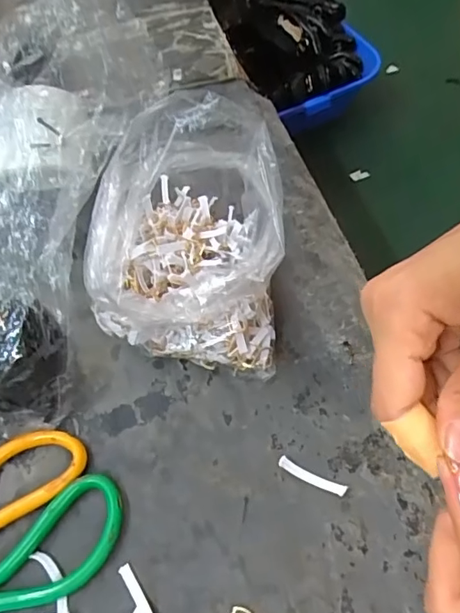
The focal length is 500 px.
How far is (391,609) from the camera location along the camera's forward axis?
0.267 metres

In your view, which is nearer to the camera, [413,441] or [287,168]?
[413,441]

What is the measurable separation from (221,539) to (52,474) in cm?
12.0

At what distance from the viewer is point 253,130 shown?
33.4 cm

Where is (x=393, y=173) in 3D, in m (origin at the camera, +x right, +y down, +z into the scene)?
(0.489, -0.393, 1.517)

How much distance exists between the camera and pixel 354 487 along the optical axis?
305mm

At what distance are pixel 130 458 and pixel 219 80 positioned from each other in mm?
366

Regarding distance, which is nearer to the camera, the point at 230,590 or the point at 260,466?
the point at 230,590

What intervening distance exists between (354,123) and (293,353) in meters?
1.294

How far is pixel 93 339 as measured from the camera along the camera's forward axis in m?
0.377

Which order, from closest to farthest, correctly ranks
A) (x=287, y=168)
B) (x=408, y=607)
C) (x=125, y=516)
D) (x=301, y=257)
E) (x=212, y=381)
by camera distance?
(x=408, y=607) < (x=125, y=516) < (x=212, y=381) < (x=301, y=257) < (x=287, y=168)

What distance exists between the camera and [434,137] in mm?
1556

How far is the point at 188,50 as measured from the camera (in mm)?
521

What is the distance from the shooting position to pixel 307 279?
1.288 feet

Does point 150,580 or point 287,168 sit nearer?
point 150,580

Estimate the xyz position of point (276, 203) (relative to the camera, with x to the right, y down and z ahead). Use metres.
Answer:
(0.030, -0.064, 0.322)

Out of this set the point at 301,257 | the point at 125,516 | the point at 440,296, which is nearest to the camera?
the point at 440,296

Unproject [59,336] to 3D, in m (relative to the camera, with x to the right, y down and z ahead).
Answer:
(-0.114, 0.021, 0.335)

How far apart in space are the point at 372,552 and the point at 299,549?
43mm

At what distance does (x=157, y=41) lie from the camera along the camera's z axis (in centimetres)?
54.9

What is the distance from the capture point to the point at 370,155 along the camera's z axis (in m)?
1.515

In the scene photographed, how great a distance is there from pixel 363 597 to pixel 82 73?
374 millimetres
